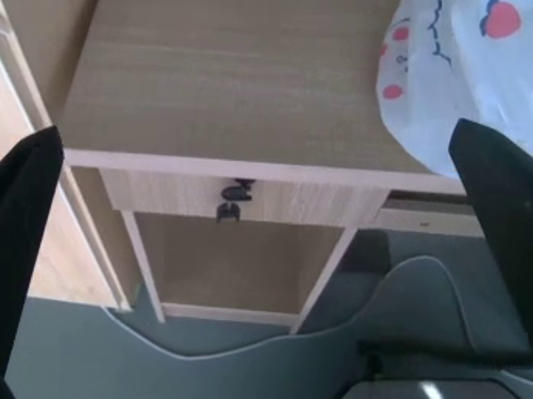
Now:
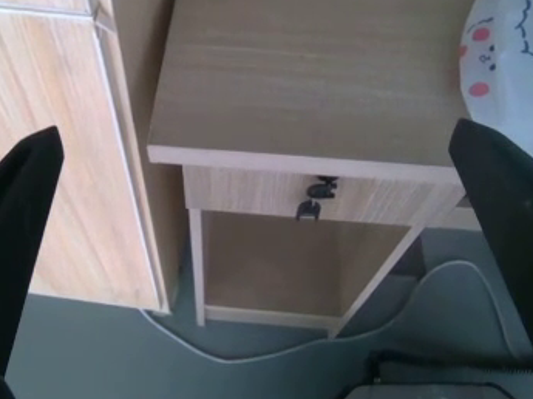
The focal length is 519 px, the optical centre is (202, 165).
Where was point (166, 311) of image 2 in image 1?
[126, 308]
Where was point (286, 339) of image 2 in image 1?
[247, 336]
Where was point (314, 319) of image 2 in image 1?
[273, 316]
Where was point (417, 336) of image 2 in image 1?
[379, 333]
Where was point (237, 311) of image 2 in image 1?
[194, 309]
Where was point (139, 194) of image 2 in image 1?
[71, 194]
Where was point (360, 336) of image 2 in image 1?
[321, 333]
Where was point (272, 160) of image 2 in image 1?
[179, 163]
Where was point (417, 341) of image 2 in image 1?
[379, 338]
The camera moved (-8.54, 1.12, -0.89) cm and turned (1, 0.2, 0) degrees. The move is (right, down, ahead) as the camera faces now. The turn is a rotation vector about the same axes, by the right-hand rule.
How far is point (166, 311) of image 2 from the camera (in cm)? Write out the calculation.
In image 1: (126, 308)
Lens distortion: small
Without the rotation = (126, 308) rotated by (-1, -0.2, 0) degrees = (124, 318)
Disparity in x = 124 − 166 = -42 px
Pixels from centre = 124 − 202 = -78 px
Depth = (focal length × move right − pixels from centre × move ahead) / disparity = (519 × (-8.54) − (-78) × (-0.89)) / (-42) = (-4432.26 − 69.42) / (-42) = -4501.68 / (-42) = 107.2 cm
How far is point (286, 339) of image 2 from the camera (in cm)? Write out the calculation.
In image 1: (247, 336)
Lens distortion: small
Without the rotation = (247, 336) rotated by (-1, -0.2, 0) degrees = (245, 346)
Disparity in x = 245 − 286 = -41 px
Pixels from centre = 245 − 202 = 43 px
Depth = (focal length × move right − pixels from centre × move ahead) / disparity = (519 × (-8.54) − 43 × (-0.89)) / (-41) = (-4432.26 − (-38.27)) / (-41) = -4393.99 / (-41) = 107.2 cm
